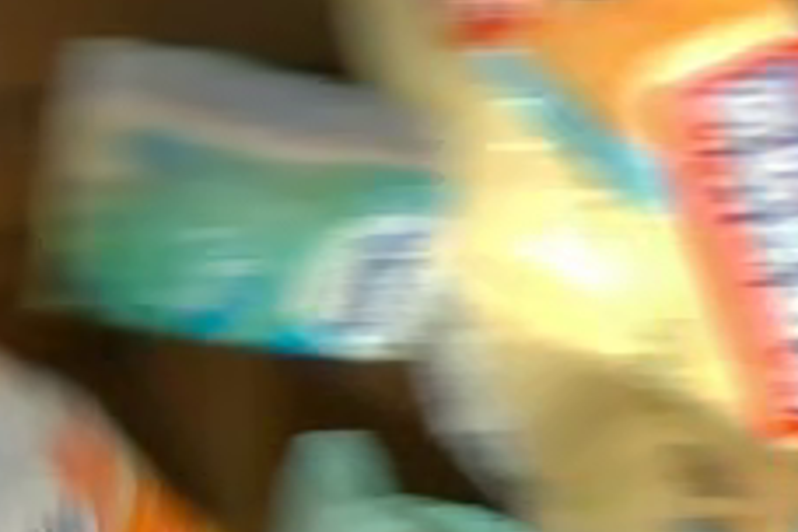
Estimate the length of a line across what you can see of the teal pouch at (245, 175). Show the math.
Real span ≈ 5.6 cm
Opposite edges: (222, 342), (261, 68)
Span in the image = sqrt((261 - 222)^2 + (342 - 68)^2) = 277 px
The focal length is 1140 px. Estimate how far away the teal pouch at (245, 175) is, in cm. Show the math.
Distance = focal length * real span / span in the image = 1140 * 5.6 / 277 = 23.0 cm
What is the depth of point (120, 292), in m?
0.22
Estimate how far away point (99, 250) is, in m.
0.21
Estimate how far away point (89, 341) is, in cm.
24.1
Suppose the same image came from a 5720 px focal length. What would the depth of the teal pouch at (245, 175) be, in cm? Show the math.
Distance = focal length * real span / span in the image = 5720 * 5.6 / 277 = 115.6 cm
